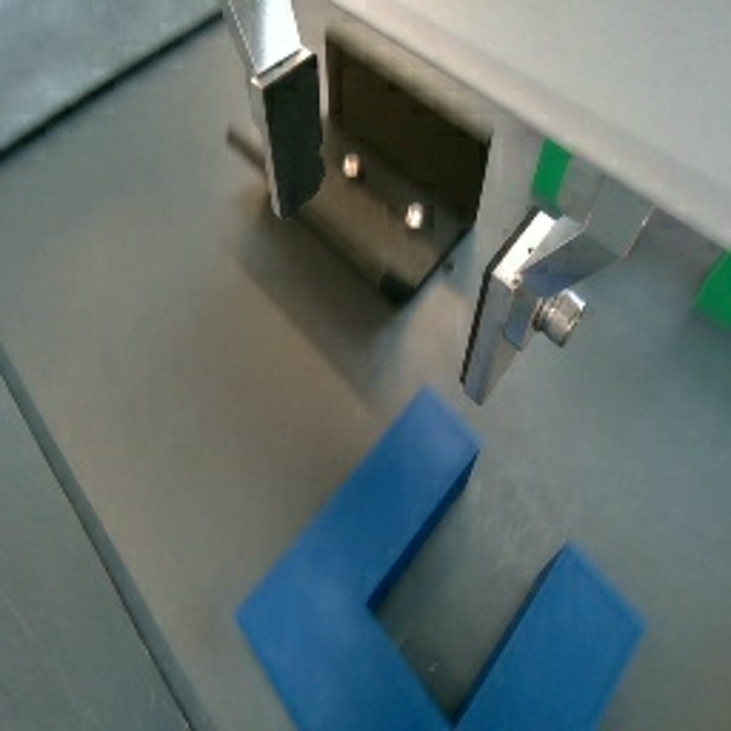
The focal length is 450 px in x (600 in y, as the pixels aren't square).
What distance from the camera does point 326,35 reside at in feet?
0.892

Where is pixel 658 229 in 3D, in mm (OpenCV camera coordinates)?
(177, -60, 260)

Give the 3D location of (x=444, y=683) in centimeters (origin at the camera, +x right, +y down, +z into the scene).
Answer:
(3.3, 9.1, 16.9)

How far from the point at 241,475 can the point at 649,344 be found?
21.1 cm

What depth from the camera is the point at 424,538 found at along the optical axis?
0.604ft

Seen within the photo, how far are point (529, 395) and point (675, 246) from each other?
122mm

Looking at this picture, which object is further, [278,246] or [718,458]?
[278,246]

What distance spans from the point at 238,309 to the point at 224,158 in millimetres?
101

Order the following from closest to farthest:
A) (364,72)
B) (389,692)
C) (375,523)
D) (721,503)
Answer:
1. (389,692)
2. (375,523)
3. (721,503)
4. (364,72)

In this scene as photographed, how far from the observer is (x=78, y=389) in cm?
22.8

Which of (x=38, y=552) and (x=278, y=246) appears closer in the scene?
(x=38, y=552)

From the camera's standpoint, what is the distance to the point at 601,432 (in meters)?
0.208

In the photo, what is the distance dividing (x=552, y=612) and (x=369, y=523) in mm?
66

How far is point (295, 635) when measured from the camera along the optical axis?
5.91 inches

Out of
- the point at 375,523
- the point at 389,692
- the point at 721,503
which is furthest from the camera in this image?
the point at 721,503

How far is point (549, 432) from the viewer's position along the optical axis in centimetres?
21.0

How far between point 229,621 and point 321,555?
0.051 metres

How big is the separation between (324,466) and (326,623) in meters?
0.064

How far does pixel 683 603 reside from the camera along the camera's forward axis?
0.177 meters

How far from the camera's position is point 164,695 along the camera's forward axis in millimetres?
162

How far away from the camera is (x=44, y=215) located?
0.282 m

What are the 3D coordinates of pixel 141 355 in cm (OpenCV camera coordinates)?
(-11.5, -0.4, 23.5)
